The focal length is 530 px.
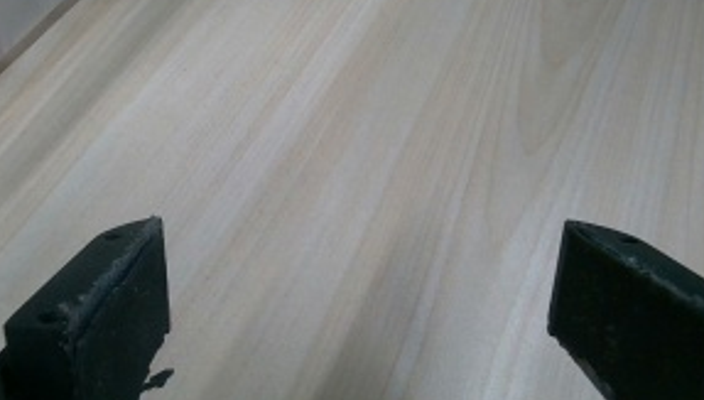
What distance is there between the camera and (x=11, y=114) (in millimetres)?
150

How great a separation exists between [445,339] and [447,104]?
0.082 m

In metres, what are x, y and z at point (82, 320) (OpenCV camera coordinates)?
(-0.034, 0.015, 0.065)

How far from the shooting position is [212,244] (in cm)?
14.5

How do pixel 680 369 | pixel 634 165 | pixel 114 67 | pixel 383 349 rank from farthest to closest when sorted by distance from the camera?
pixel 634 165 → pixel 114 67 → pixel 383 349 → pixel 680 369

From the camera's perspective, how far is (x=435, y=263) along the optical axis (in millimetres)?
157

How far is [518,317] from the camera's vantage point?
0.507 ft

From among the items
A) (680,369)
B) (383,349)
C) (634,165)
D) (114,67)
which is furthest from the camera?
(634,165)

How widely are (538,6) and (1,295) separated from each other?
21.3 centimetres

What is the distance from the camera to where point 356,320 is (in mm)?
144

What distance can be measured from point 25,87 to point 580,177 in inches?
7.05

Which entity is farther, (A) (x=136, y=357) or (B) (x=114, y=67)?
(B) (x=114, y=67)

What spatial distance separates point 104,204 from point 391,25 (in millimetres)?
119

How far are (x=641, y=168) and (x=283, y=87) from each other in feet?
0.415

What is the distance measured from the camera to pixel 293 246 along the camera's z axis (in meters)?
0.150

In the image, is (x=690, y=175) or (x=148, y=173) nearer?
(x=148, y=173)

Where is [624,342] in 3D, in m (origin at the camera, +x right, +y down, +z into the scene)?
(0.039, 0.020, 0.078)

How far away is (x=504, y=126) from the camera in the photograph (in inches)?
7.37

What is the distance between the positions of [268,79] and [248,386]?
0.320ft

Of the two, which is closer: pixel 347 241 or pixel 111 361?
pixel 111 361

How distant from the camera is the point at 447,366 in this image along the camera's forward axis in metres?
0.143

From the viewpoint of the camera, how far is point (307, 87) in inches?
6.99

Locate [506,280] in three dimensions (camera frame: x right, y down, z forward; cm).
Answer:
(4.5, 2.4, 15.9)
